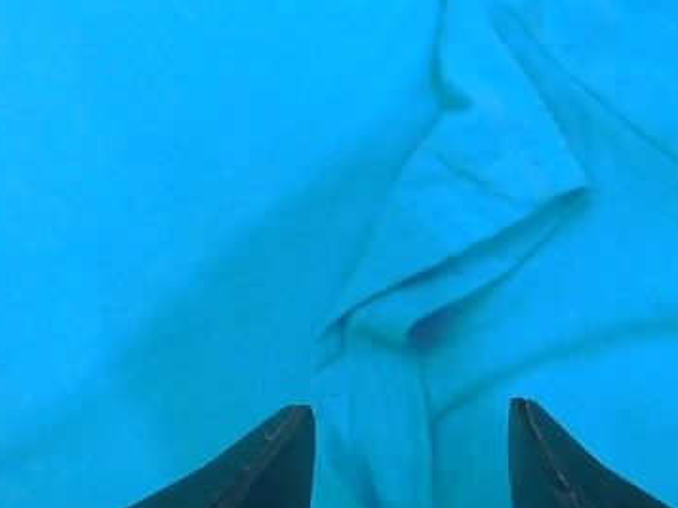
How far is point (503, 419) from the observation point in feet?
0.705

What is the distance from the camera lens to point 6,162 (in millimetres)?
244

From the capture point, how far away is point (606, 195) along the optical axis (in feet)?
0.708

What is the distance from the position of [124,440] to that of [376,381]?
77mm

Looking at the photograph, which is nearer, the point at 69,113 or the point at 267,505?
the point at 267,505

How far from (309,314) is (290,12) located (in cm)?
9.3

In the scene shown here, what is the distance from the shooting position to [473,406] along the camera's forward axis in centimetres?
21.7

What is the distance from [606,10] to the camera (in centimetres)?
22.7

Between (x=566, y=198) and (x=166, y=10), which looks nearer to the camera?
(x=566, y=198)

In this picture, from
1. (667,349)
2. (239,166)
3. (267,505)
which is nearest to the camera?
(267,505)

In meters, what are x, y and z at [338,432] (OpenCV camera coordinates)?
(0.000, 0.053, 0.220)

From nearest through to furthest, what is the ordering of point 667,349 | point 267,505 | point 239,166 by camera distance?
1. point 267,505
2. point 667,349
3. point 239,166

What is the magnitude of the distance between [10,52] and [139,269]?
0.078 metres

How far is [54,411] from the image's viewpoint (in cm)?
23.3

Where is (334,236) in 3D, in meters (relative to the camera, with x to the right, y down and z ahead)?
(-0.001, -0.005, 0.229)

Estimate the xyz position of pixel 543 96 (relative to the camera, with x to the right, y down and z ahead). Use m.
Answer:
(0.062, -0.048, 0.226)

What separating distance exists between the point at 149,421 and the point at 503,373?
106mm

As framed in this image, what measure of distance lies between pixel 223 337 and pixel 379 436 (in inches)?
2.17

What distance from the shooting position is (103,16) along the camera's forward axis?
247mm

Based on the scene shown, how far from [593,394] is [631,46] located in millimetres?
105

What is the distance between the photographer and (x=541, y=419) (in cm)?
12.7

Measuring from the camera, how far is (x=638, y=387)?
0.209m

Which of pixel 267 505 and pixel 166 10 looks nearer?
pixel 267 505
